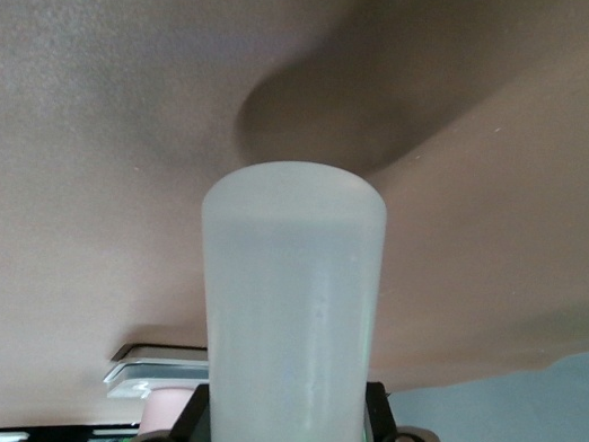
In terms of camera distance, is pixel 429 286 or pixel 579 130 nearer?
pixel 579 130

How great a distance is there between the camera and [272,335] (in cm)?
13.1

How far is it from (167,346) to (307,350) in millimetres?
388

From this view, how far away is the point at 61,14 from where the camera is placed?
126mm

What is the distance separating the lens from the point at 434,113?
163 mm

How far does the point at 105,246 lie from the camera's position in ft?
0.837

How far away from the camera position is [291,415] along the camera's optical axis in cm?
12.6

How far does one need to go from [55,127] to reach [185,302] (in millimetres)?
210

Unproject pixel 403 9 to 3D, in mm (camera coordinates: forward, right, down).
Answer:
(125, 31, -60)

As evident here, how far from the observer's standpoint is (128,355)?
0.465 metres

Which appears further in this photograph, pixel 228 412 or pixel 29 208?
pixel 29 208

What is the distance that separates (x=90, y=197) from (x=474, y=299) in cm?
31.1

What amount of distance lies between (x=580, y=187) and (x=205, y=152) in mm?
183

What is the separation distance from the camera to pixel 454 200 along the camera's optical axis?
0.220 m

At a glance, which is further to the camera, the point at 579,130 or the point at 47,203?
the point at 47,203

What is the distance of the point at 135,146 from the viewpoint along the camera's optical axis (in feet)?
0.579

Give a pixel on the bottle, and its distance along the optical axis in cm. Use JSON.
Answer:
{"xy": [296, 330], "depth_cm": 13.1}

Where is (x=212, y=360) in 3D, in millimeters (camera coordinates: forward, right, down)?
(144, -27, 46)
